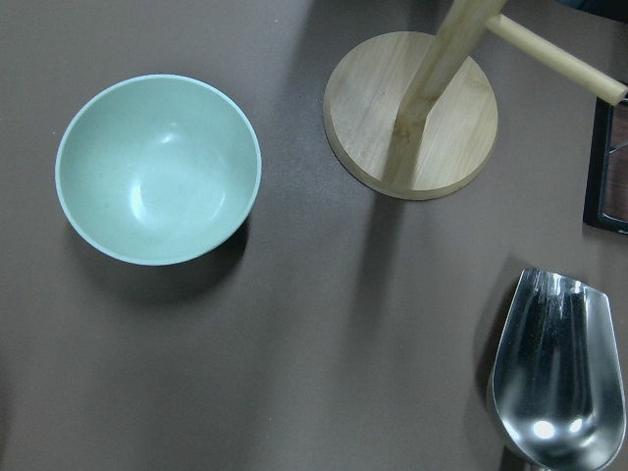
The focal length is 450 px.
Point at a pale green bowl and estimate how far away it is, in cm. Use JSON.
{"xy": [158, 171], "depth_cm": 35.1}
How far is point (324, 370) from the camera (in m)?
0.34
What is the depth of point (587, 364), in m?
0.33
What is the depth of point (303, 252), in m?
0.36
